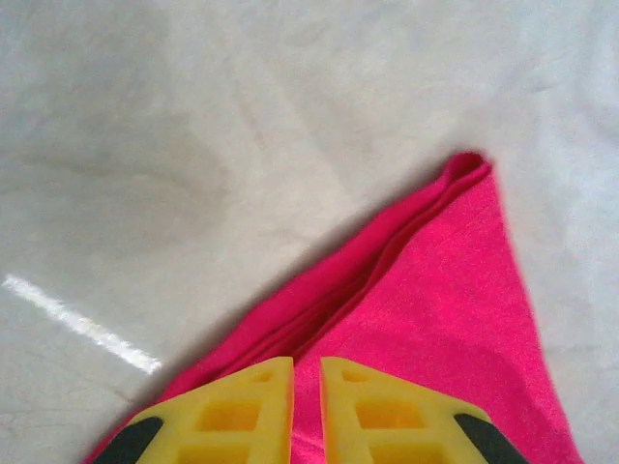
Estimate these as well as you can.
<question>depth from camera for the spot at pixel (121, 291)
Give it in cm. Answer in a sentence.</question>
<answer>The estimated depth of the spot at pixel (121, 291) from the camera is 11.8 cm.</answer>
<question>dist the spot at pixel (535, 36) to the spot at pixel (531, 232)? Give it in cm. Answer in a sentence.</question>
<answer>The Euclidean distance from the spot at pixel (535, 36) to the spot at pixel (531, 232) measures 9.9 cm.</answer>
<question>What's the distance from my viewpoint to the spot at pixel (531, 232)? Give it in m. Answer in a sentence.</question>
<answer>The range from the camera to the spot at pixel (531, 232) is 0.201 m.</answer>
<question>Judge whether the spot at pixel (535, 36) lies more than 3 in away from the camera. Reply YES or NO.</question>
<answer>YES</answer>
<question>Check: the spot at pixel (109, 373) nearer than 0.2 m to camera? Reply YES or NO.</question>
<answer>YES</answer>
